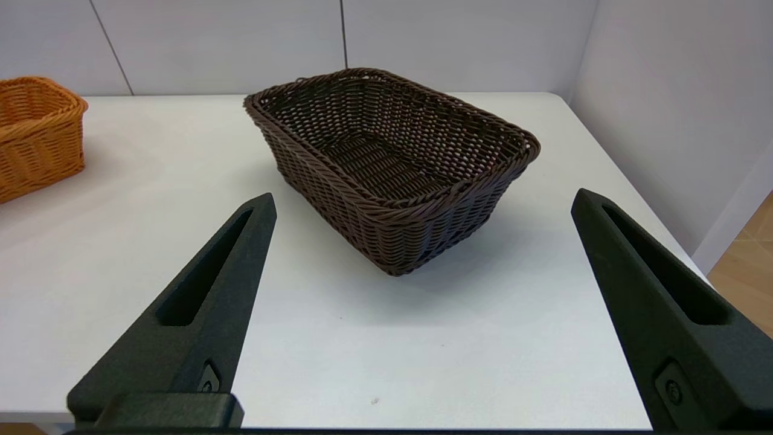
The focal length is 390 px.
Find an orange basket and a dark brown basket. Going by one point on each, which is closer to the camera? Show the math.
Orange basket: pixel (37, 136), depth ≈ 46.1 cm
Dark brown basket: pixel (392, 159), depth ≈ 50.8 cm
Compare the depths: 46.1 < 50.8
Closer: orange basket
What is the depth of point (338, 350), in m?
0.306
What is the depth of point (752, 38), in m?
0.337
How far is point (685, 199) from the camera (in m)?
0.409
